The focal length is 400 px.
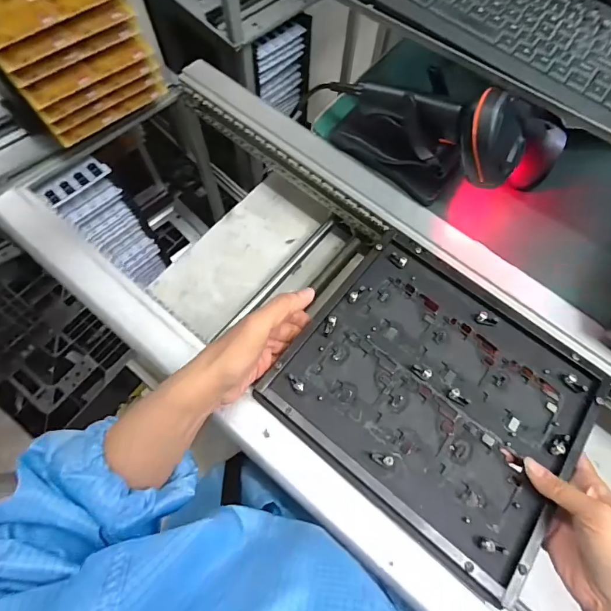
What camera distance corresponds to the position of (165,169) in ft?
3.745

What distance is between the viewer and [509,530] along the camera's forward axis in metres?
0.353

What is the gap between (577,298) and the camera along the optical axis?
1.512 feet

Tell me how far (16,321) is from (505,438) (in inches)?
43.29

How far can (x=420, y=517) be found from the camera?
0.356 m

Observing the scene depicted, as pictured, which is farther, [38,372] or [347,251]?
[38,372]

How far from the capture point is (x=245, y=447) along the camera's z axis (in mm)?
385

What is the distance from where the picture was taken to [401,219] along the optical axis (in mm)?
465

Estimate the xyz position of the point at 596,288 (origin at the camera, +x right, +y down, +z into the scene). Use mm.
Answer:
(330, -20, 447)

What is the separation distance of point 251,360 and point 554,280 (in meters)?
0.385

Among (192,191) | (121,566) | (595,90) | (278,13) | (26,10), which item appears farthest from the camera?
(192,191)

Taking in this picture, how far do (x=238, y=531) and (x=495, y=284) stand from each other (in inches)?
14.09

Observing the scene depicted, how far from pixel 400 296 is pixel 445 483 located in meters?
0.182

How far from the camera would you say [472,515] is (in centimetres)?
36.1

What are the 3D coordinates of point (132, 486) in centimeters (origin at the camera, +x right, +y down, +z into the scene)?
(-12.9, 13.4, 32.1)

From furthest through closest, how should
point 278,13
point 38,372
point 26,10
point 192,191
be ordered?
point 192,191, point 38,372, point 278,13, point 26,10

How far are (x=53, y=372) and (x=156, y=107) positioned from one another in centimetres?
71.3

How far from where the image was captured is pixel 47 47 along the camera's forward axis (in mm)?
391

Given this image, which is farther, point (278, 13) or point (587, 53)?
point (278, 13)

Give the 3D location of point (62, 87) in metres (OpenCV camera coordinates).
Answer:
(-0.261, -0.236, 0.429)

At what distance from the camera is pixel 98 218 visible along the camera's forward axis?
2.140ft

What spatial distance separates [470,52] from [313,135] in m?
0.207

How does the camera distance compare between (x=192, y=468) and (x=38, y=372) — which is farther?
(x=38, y=372)
